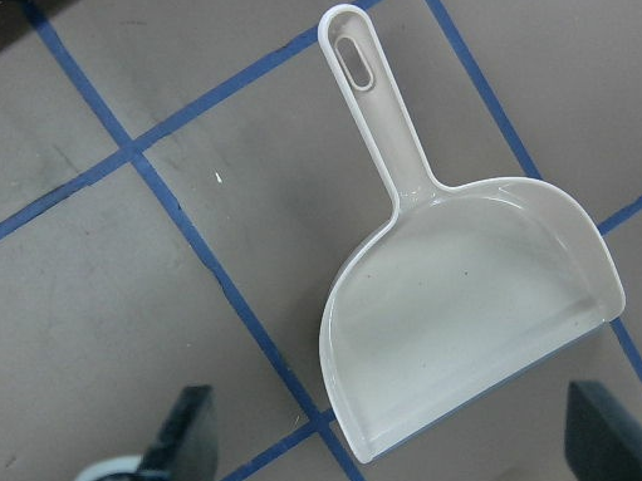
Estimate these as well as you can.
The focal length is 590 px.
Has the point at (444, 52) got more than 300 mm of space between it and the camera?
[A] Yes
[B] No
[A] Yes
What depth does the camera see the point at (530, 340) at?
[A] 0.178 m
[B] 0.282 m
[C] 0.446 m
[C] 0.446 m
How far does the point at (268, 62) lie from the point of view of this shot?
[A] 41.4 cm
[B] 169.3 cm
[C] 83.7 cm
[A] 41.4 cm
